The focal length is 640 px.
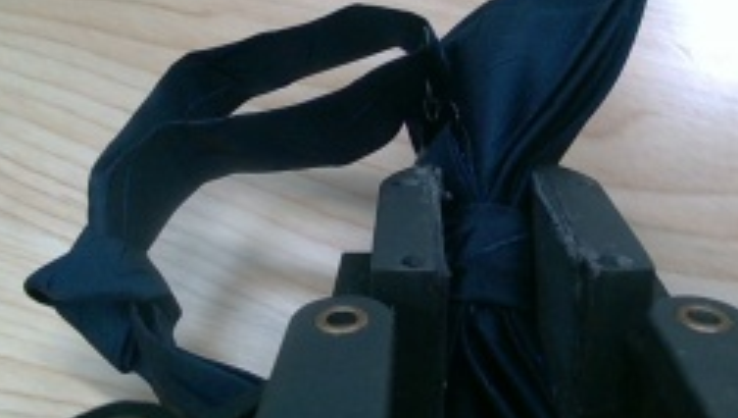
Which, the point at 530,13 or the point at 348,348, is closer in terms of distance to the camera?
the point at 348,348

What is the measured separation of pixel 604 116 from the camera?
0.16 metres

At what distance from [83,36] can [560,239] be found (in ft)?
0.59

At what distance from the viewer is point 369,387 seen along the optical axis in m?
0.06

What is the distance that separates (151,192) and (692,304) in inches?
4.35

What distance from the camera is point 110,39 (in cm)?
20.6

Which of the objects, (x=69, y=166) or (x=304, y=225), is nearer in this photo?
(x=304, y=225)

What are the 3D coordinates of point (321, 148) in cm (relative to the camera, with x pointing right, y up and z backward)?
(-1.0, 1.3, -14.2)

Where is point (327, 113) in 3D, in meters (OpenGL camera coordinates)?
(-0.008, 0.020, -0.132)

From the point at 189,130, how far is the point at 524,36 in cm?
7.1

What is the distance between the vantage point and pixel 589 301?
72 millimetres

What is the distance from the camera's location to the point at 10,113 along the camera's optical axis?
19.3 cm

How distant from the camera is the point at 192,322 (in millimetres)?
147

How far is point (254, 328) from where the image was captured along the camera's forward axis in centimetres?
14.4

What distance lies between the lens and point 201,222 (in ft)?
0.53

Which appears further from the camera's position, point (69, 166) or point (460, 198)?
point (69, 166)

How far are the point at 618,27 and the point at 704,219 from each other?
2.40 inches
